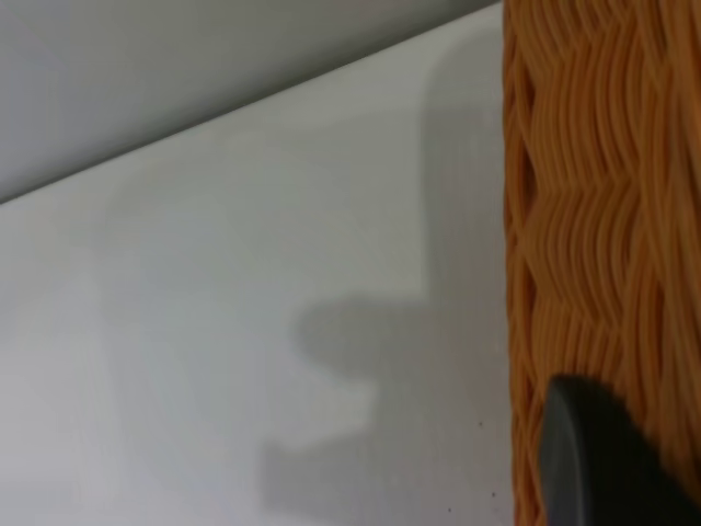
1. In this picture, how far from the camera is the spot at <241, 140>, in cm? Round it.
about 34 cm
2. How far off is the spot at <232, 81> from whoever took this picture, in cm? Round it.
about 34 cm
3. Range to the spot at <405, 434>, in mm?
about 293 mm
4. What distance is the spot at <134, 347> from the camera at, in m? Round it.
about 0.31 m
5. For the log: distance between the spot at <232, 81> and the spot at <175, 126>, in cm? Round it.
about 4 cm
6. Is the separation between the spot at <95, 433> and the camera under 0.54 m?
yes
